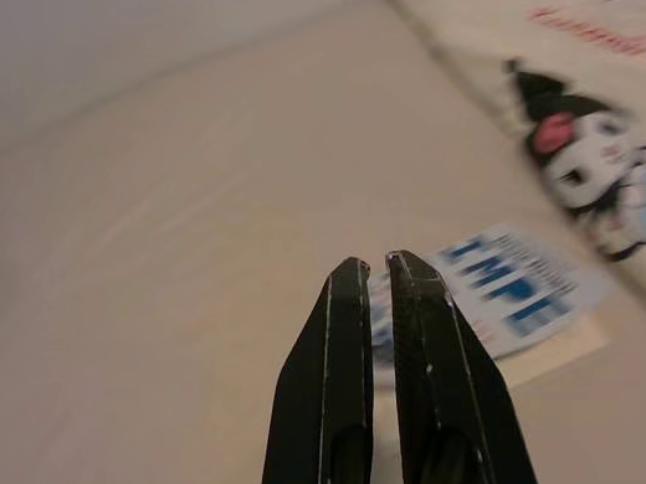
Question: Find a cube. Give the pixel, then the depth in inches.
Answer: Cube not found.

Question: Point to a card, then give the depth in inches.
Answer: 511,283, 18.8 in

Question: Does the camera see the spot at pixel 465,248 from a shorter distance than the spot at pixel 425,20? (Y/N)
Answer: Y.

